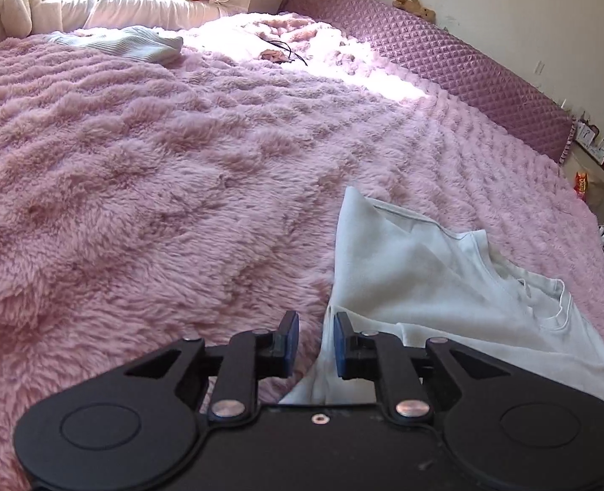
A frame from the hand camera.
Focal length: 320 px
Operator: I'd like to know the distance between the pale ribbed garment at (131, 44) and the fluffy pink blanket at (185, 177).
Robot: Roughly 0.482 metres.
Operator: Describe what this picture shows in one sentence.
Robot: A black two-fingered gripper is over a pale garment on a bed covered with a fluffy pink blanket, with another pale garment farther back.
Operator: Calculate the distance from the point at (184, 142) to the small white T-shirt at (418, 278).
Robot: My estimate is 0.231 metres.
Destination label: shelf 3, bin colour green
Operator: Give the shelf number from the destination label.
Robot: Shelf 3
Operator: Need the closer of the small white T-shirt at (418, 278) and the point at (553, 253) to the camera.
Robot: Should be the small white T-shirt at (418, 278).
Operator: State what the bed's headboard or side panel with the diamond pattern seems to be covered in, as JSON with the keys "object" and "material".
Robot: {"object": "diamond-patterned panel", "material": "quilted fabric"}
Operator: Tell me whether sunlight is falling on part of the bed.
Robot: Yes, it is.
